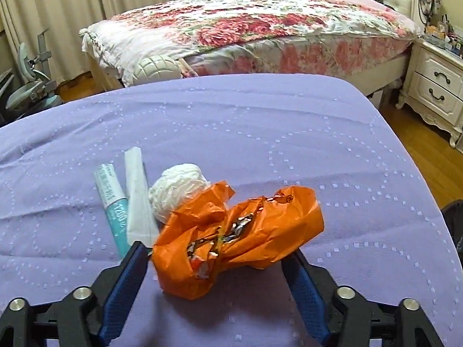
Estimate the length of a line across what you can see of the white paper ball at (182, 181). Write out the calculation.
Physical span ≈ 3.7 cm
Endpoints: (151, 207), (199, 168)
Span in the image = √((199 − 151)² + (207 − 168)²) = 62 px
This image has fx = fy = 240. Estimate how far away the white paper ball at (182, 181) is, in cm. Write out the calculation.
Depth = focal length × physical span ÷ span in the image = 240 × 3.7 ÷ 62 = 14.3 cm
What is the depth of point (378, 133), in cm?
19.6
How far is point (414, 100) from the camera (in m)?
1.120
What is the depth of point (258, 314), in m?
0.114
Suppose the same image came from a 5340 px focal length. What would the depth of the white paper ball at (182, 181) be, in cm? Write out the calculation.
Depth = focal length × physical span ÷ span in the image = 5340 × 3.7 ÷ 62 = 318.7 cm
